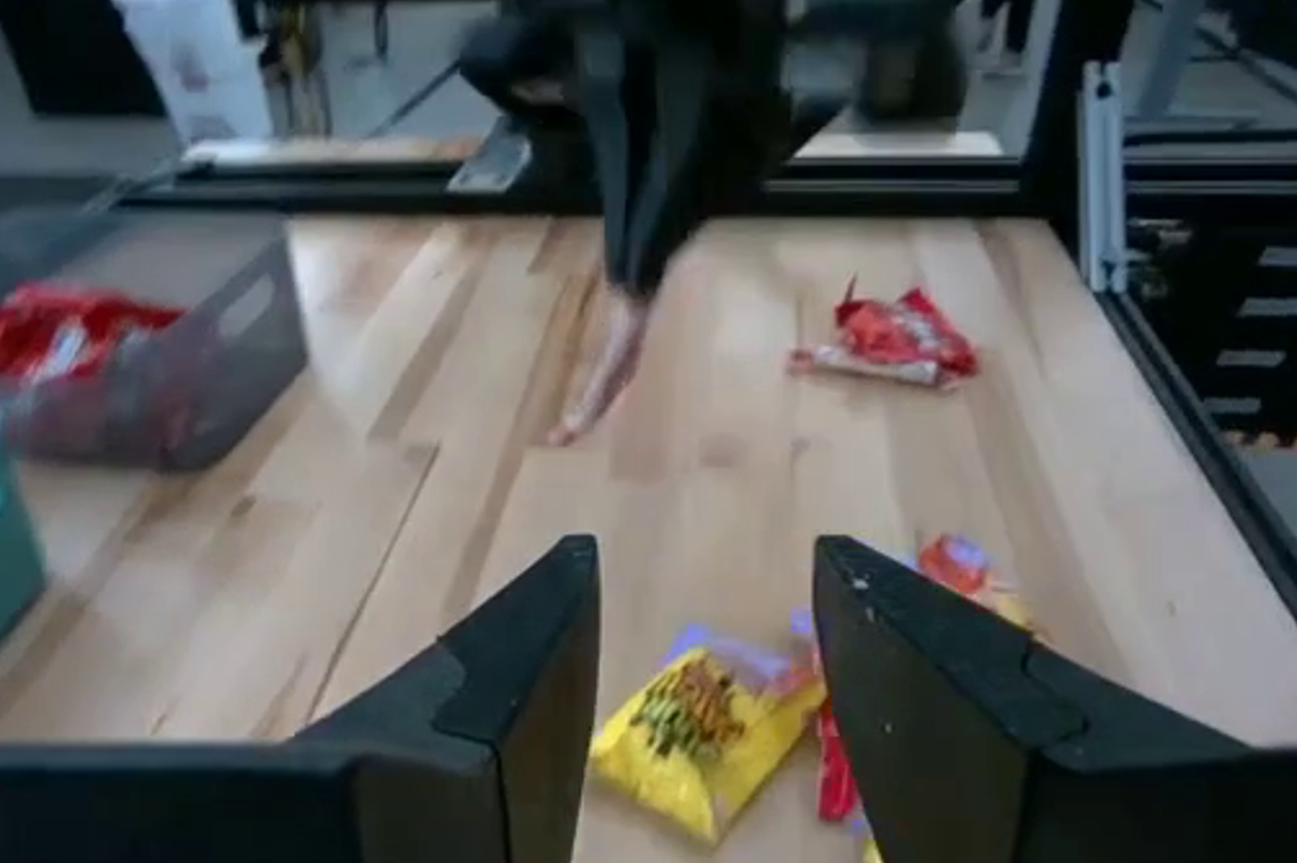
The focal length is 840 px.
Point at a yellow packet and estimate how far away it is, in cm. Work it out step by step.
Location: (691, 748)
Edges: (646, 804), (747, 670)
Size in the image = sqrt((747 - 646)^2 + (804 - 670)^2) = 168 px
Actual size: about 5.6 cm
Depth = focal length * actual size / size in the image = 840 * 5.6 / 168 = 28.0 cm
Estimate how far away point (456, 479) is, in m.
0.404
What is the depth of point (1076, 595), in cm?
32.8
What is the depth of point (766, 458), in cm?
40.4
